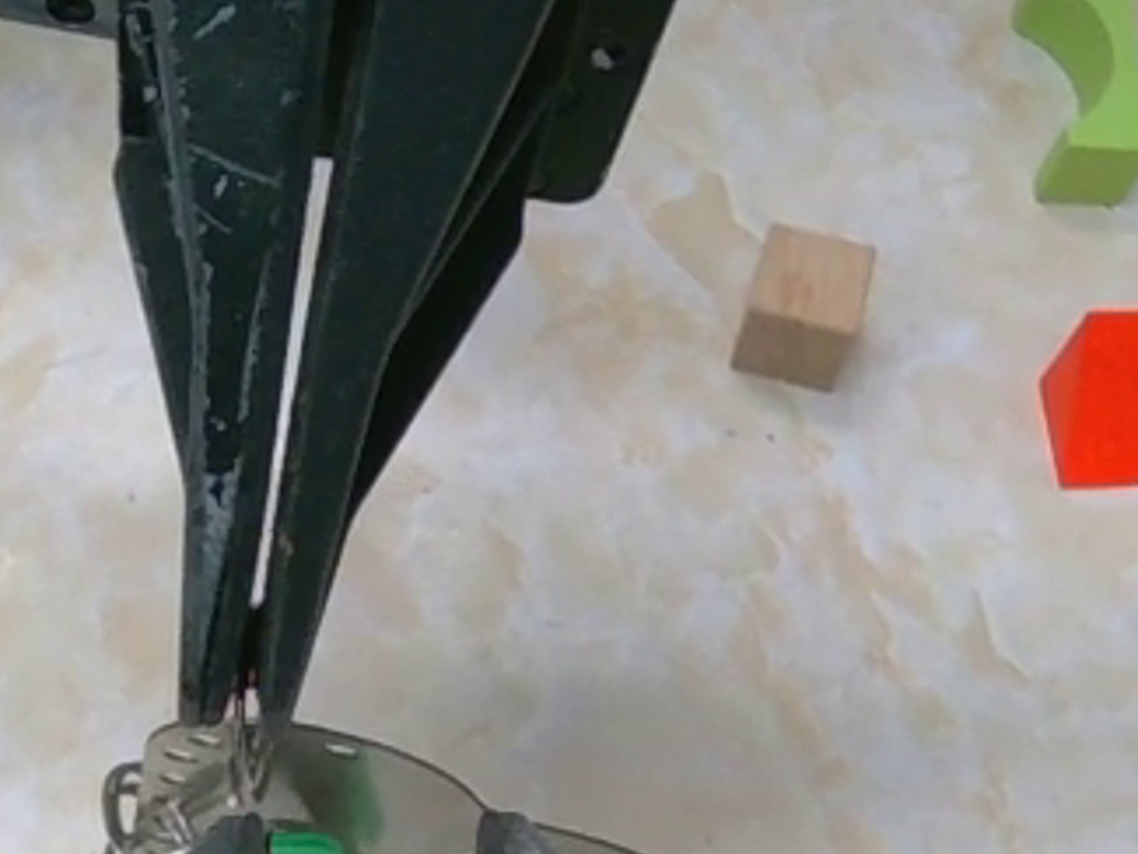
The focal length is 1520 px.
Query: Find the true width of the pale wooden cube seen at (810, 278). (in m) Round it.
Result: About 0.03 m, judging by the image.
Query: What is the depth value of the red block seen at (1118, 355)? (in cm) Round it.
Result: Depth: 40 cm.
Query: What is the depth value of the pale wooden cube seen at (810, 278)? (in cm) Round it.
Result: Roughly 41 cm.
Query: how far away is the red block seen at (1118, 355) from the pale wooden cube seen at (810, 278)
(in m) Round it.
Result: Around 0.08 m, point to point.
